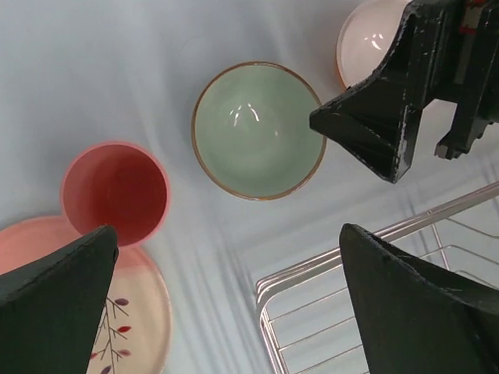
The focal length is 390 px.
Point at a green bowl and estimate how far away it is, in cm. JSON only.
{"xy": [255, 145], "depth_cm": 39.5}
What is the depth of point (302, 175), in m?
0.345
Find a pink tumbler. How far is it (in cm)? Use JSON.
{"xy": [114, 185], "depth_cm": 37.2}
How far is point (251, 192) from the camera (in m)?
0.342
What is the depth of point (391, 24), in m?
0.415
